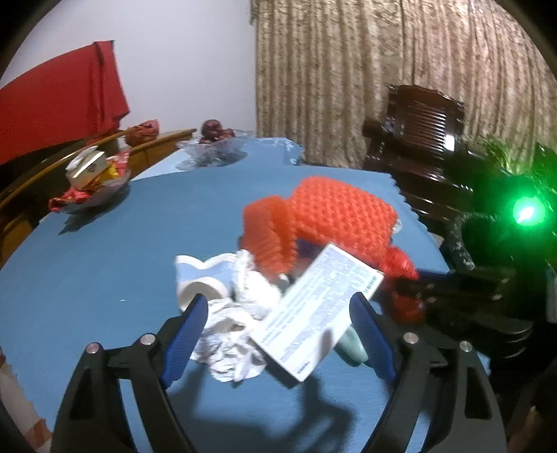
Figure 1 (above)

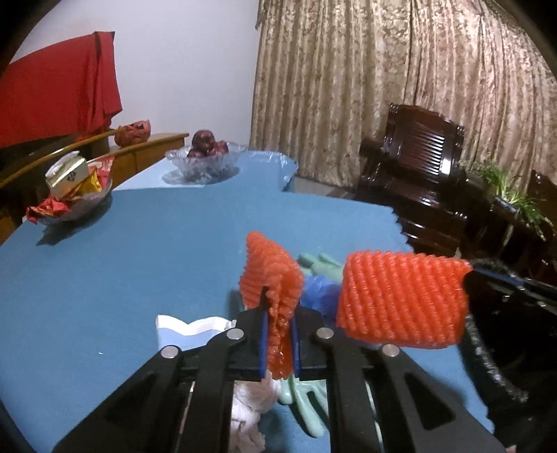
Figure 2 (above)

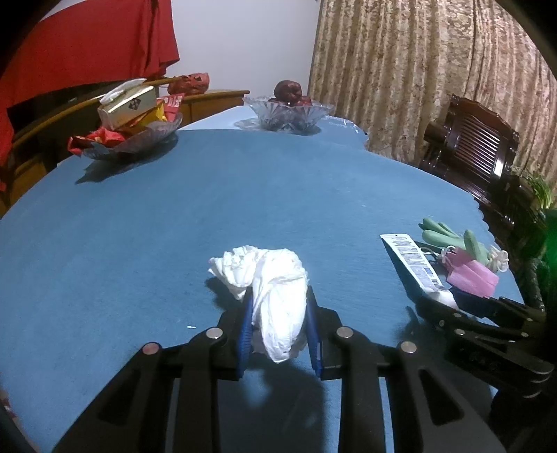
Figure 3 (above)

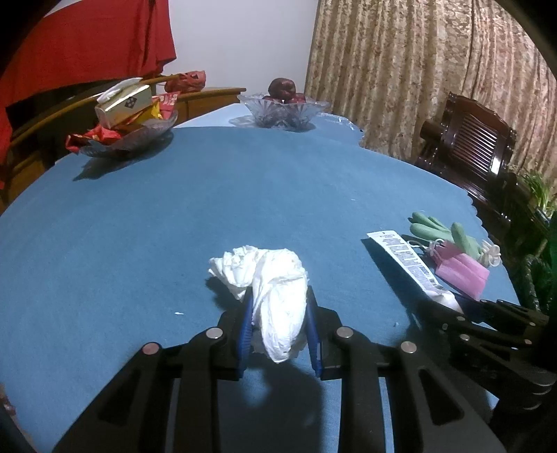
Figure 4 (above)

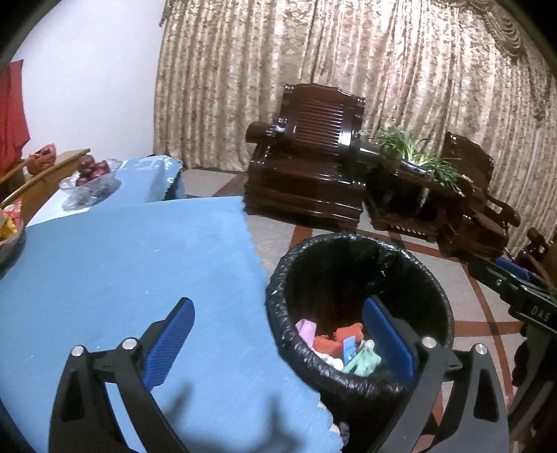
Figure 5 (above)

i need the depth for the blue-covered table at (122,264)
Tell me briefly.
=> About 0.33 m.
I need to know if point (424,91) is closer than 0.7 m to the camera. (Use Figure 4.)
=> nope
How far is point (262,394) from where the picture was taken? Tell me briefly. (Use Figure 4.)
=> 0.11 m, roughly.
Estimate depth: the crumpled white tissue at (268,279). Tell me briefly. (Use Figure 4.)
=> About 0.11 m from the camera.
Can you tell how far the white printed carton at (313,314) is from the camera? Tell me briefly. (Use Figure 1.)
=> Somewhere near 0.15 m.
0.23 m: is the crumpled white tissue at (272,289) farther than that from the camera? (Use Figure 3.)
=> nope
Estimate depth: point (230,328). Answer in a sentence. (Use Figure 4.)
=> I'd say 0.08 m.
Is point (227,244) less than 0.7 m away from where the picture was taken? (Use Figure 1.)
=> yep
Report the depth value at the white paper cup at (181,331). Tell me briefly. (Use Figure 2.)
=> Close to 0.18 m.
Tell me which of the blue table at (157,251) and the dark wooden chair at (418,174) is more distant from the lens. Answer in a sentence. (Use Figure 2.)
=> The more distant is the dark wooden chair.
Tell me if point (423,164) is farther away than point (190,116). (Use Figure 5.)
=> nope
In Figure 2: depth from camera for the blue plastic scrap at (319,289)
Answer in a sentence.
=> I'd say 0.19 m.
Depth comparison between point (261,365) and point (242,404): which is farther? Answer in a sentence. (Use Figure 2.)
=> Point (242,404) is further.
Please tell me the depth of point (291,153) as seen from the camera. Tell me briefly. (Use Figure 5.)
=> About 1.70 m from the camera.
